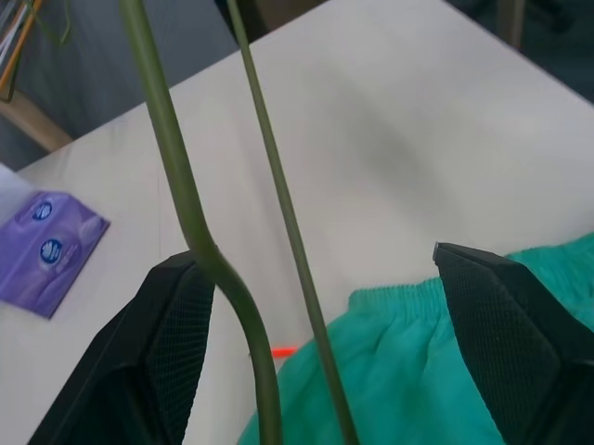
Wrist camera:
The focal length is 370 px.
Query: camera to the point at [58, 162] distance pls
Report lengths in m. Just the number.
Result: 0.565
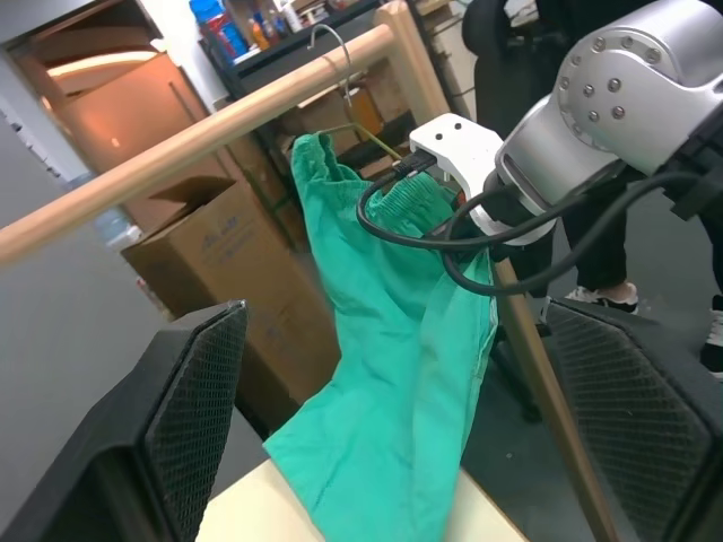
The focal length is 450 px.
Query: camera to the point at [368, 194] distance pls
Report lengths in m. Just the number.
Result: 0.320
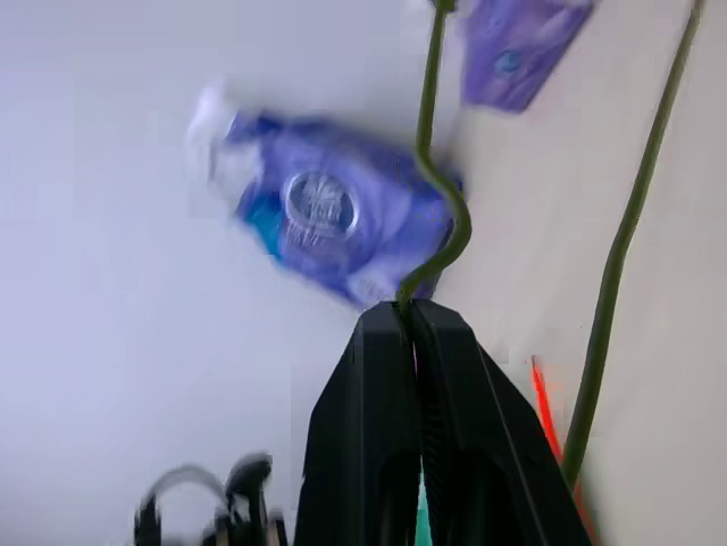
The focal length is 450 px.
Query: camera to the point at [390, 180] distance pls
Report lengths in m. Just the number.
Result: 0.584
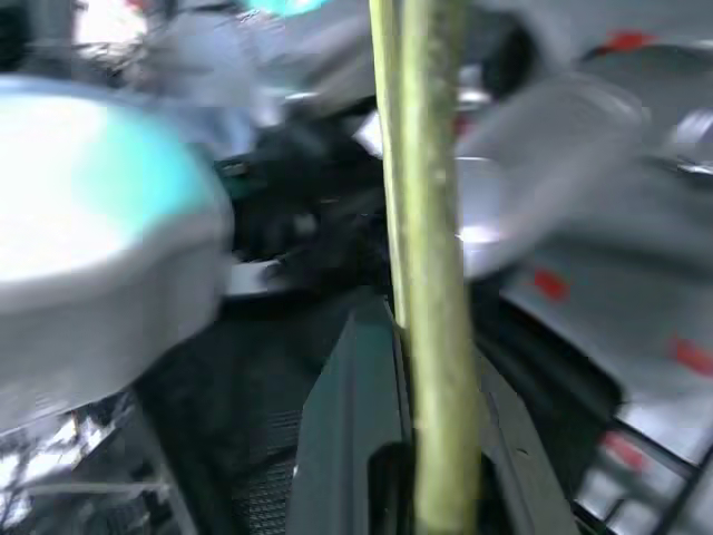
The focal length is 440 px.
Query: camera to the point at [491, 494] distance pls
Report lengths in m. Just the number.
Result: 0.061
